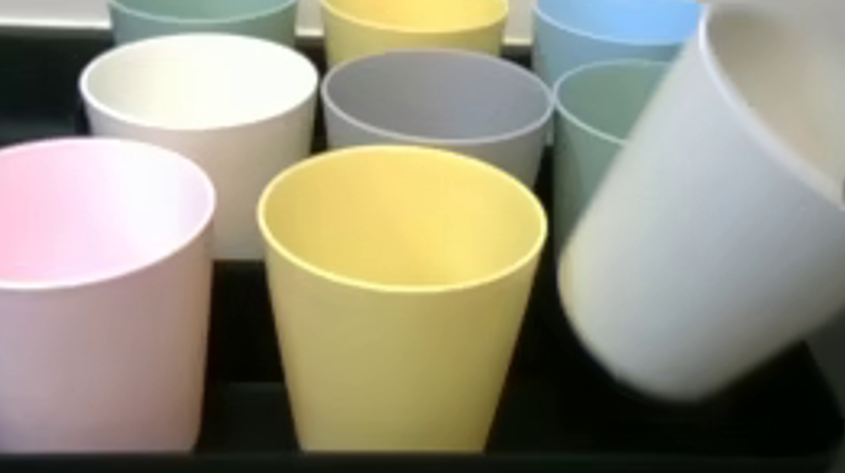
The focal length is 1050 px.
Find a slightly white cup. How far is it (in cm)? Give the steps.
Position in the image: (730, 244)
Opposite edges: (654, 100), (811, 330)
Apparent size = sqrt((811 - 654)^2 + (330 - 100)^2) = 278 px
Real size: about 6.7 cm
Depth = focal length * real size / apparent size = 1050 * 6.7 / 278 = 25.3 cm
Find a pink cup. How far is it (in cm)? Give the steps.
Position in the image: (53, 231)
Opposite edges: (56, 140), (56, 448)
Apparent size = 448 - 140 = 308 px
Real size: about 8.4 cm
Depth = focal length * real size / apparent size = 1050 * 8.4 / 308 = 28.6 cm
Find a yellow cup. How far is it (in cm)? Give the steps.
Position in the image: (406, 228)
Opposite edges: (403, 147), (403, 448)
Apparent size = 448 - 147 = 301 px
Real size: about 8.5 cm
Depth = focal length * real size / apparent size = 1050 * 8.5 / 301 = 29.7 cm
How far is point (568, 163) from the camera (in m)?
0.344
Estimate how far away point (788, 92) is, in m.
0.273
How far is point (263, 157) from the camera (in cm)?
33.3
